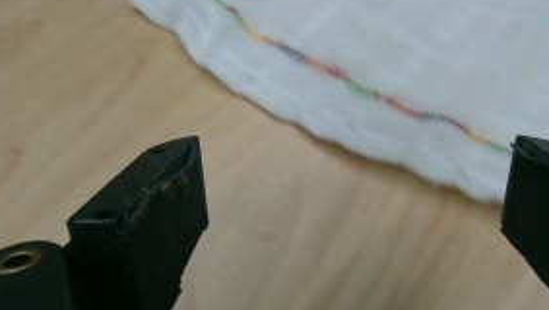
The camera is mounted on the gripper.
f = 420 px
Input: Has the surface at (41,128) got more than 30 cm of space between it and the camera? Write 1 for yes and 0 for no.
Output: 0
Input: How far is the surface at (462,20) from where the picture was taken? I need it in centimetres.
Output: It's about 18.5 cm away.
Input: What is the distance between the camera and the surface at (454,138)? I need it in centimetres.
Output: 15.6 cm, roughly.
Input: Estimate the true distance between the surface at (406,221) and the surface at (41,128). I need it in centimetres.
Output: ~15.2 cm
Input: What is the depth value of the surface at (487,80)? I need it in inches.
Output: About 6.6 in.
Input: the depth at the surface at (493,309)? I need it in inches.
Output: Its depth is about 4.9 in.
